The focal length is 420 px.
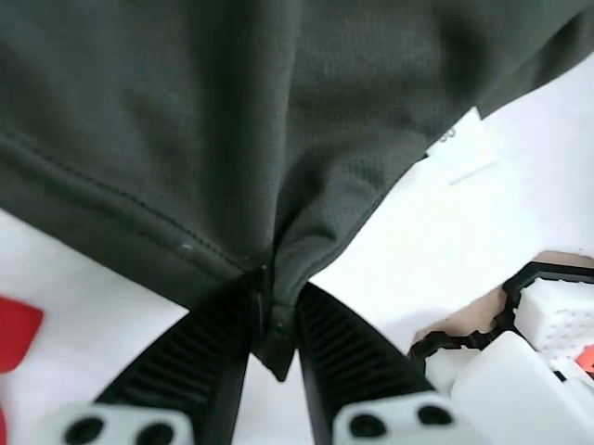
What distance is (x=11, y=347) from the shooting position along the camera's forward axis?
12.7 centimetres

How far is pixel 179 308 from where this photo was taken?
0.487 ft

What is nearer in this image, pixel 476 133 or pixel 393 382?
pixel 393 382

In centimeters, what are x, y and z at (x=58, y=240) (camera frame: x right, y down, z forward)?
(-6.8, 0.5, 12.1)

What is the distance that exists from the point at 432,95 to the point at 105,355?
141mm

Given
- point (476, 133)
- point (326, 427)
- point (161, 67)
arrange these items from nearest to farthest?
point (326, 427) < point (161, 67) < point (476, 133)

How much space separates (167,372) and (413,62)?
10.0cm

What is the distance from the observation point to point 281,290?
12.3 cm

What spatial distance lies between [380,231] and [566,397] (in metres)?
0.111

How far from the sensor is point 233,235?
0.129 meters

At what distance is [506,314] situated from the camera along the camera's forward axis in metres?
0.215

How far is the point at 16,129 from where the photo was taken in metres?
0.101

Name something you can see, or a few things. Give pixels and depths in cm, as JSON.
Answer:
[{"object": "small white tag", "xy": [459, 153], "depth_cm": 14.5}, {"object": "dark grey shirt", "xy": [232, 120], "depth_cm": 11.2}]

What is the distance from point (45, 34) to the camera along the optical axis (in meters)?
0.093

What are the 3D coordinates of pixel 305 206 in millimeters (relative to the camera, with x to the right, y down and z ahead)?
(3, -5, 128)

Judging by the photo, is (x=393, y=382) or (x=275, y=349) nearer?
(x=393, y=382)

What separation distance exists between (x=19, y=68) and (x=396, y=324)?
0.166m

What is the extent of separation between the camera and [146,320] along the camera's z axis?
0.485ft
